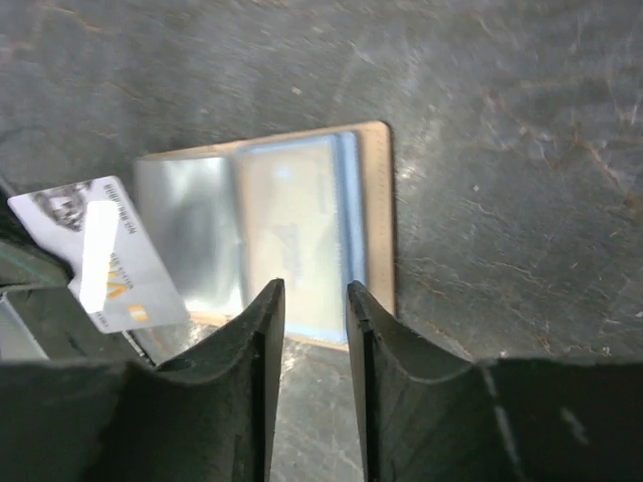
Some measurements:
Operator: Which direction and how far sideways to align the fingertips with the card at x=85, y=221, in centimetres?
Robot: left by 10.3 centimetres
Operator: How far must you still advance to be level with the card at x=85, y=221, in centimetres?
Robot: about 4.0 centimetres
